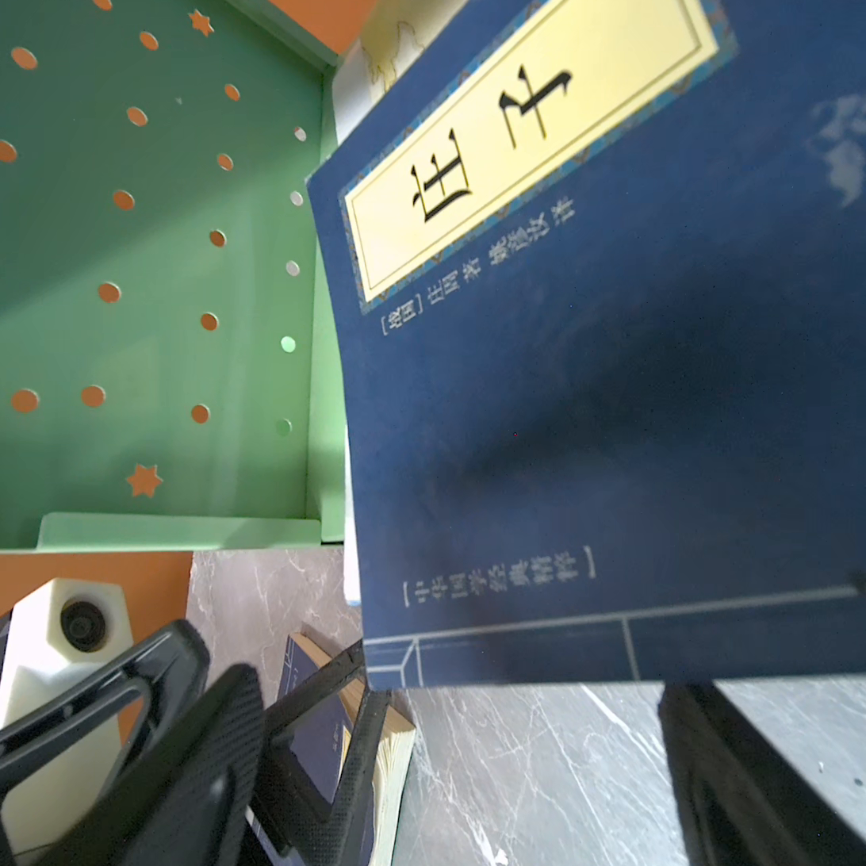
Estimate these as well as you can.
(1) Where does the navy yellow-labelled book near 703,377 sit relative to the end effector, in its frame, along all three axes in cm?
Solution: 3.9 centimetres right, then 5.1 centimetres up, then 1.6 centimetres forward.
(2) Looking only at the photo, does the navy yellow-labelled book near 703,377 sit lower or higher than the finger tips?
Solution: Higher.
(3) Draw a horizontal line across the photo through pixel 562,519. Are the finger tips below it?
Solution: Yes.
